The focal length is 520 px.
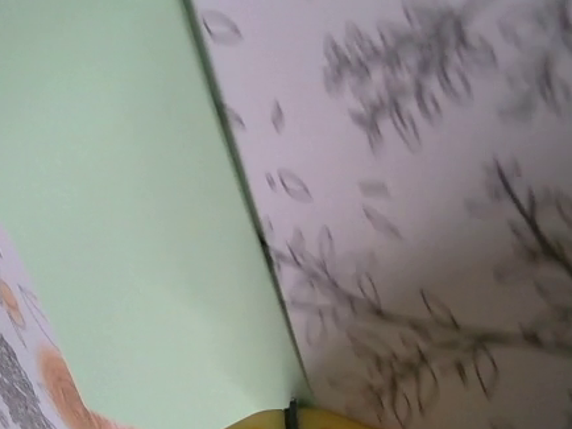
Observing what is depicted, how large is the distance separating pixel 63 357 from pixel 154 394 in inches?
1.84

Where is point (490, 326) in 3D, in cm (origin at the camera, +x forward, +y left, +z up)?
(6.2, -2.5, -1.4)

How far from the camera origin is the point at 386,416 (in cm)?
7.8

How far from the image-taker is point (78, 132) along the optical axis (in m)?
0.104

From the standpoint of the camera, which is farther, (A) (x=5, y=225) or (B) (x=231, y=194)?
(A) (x=5, y=225)

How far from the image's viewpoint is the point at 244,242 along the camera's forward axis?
0.084 m

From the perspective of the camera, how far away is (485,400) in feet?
0.217

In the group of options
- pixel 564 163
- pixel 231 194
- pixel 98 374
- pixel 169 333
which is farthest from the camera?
pixel 98 374

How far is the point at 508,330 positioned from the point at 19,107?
109 millimetres

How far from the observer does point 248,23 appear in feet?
0.225

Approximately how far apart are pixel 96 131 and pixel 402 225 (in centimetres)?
6.4

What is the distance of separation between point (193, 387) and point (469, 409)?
0.064 m

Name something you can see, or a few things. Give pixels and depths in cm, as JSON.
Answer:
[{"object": "sheet", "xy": [85, 174], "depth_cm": 10.8}]

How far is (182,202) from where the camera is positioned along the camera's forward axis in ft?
0.298

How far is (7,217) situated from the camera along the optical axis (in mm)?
143

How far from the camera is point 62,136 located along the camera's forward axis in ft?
0.356

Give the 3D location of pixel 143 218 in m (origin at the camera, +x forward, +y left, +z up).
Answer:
(0.100, 0.028, -0.001)

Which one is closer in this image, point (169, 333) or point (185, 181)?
point (185, 181)
